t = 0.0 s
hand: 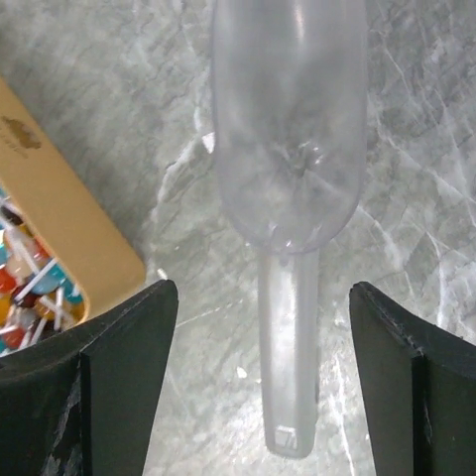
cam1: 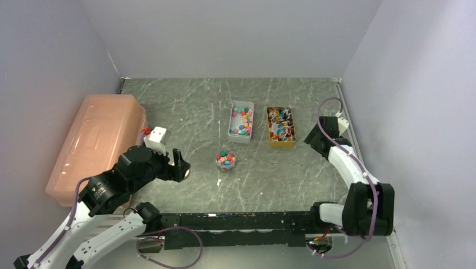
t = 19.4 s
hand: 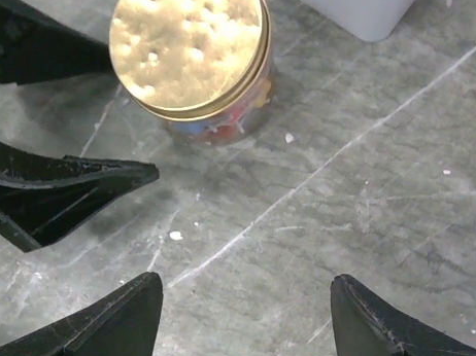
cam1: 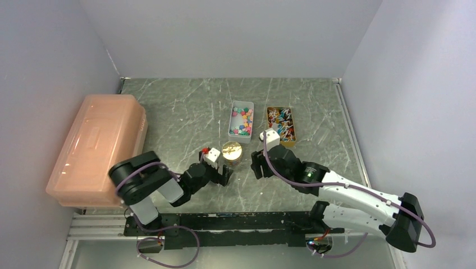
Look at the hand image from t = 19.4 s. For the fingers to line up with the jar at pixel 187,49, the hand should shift 3 centimeters left.
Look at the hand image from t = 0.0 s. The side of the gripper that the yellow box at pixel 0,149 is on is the left.
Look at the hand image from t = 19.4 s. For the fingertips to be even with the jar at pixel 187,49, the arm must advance 13 centimeters.
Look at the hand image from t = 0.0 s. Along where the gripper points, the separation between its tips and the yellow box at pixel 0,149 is 7 centimeters.
